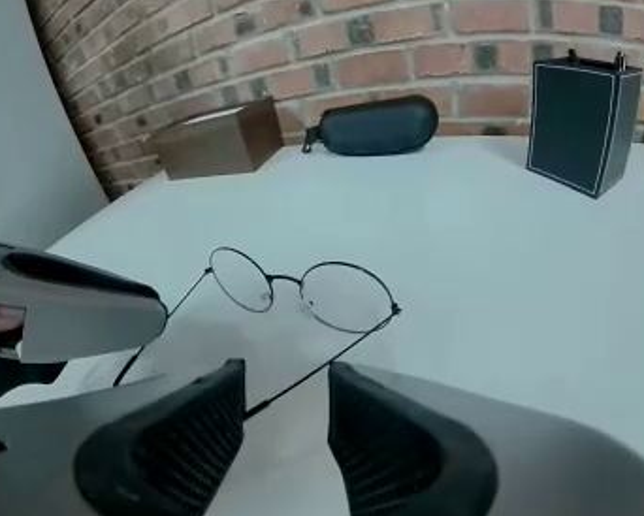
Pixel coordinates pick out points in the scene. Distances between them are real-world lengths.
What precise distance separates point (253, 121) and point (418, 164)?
255 millimetres

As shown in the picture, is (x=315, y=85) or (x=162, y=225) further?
(x=315, y=85)

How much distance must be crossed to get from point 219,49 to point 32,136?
20.74 inches

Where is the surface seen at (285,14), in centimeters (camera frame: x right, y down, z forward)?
(-4.7, -37.7, 34.5)

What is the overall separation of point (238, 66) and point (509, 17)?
0.437m

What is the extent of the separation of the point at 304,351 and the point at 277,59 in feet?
1.477

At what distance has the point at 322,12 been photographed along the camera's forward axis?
0.334 metres

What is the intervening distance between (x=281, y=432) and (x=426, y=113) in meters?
0.356

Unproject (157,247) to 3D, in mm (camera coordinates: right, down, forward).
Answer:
(-192, -9, 299)

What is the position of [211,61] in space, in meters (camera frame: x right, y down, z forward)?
(-0.196, -0.361, 0.422)

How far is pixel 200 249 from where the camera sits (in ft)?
0.920

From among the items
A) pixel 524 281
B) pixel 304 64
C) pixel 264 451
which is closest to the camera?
pixel 264 451

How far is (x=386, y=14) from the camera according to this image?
0.317m

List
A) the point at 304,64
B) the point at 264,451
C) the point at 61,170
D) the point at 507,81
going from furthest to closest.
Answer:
1. the point at 61,170
2. the point at 304,64
3. the point at 507,81
4. the point at 264,451

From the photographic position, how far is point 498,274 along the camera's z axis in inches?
7.52

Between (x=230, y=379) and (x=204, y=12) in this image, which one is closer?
(x=230, y=379)

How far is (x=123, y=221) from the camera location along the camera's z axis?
0.378 meters

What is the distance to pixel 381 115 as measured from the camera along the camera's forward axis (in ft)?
1.109

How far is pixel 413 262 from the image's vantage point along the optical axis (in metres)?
0.216

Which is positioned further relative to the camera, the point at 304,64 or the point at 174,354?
the point at 304,64

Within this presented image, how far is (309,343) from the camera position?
0.587 feet

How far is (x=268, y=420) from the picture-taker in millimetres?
145

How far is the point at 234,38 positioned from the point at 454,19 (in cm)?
35.3
